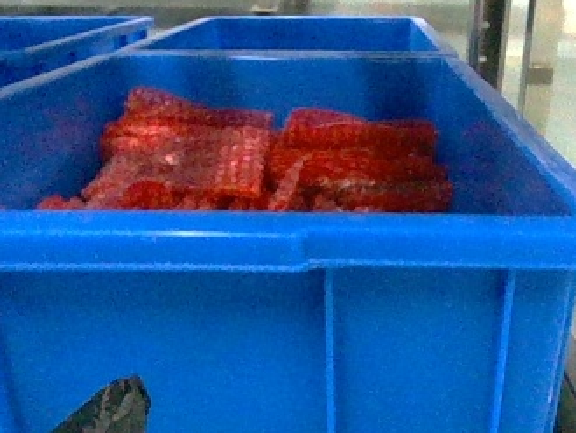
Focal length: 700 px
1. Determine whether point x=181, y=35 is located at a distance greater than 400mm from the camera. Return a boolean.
True
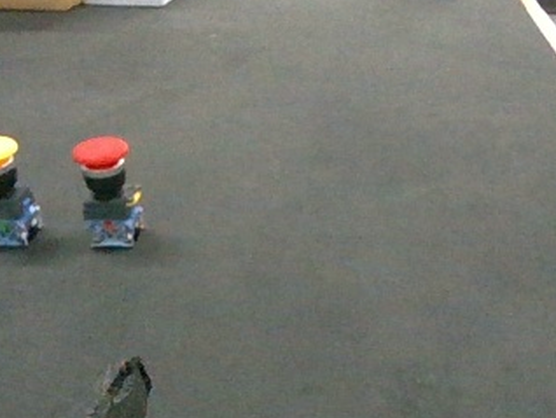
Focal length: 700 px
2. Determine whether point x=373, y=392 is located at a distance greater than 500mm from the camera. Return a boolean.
False
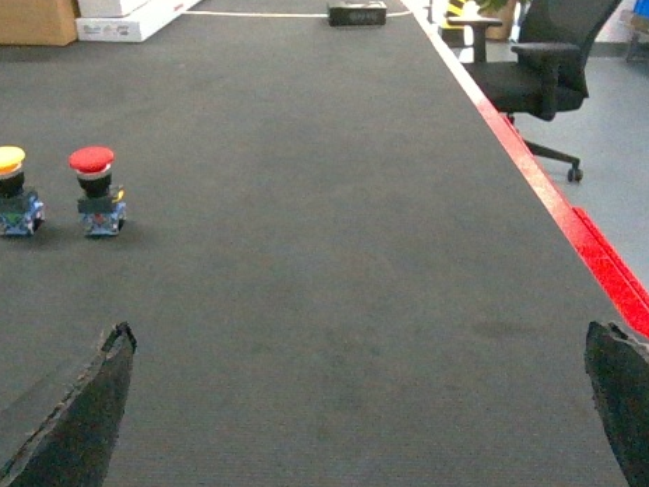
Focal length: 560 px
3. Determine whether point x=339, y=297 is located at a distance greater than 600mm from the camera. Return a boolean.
False
